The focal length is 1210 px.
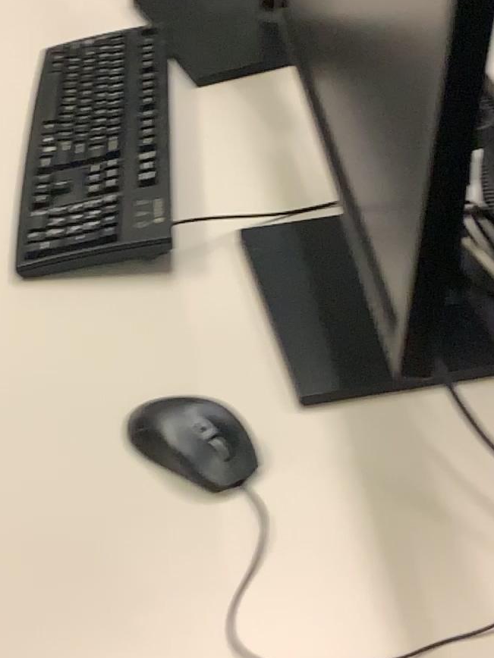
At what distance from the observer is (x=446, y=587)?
0.89 metres

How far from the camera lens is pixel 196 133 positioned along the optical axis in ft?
4.50

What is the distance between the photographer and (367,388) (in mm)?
900

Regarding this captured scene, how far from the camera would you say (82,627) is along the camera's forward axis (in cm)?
86

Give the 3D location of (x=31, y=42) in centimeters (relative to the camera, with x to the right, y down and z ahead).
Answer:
(-28, -38, 157)

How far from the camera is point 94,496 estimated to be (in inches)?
37.8

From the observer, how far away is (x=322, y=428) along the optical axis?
1005mm

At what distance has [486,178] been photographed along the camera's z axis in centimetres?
131

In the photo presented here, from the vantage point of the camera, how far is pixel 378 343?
0.86 metres

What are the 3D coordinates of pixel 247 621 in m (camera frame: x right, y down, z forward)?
(0.00, 0.21, 0.87)

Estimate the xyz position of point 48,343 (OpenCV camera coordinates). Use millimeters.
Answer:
(-182, 13, 1100)

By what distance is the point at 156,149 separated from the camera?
1.27 meters
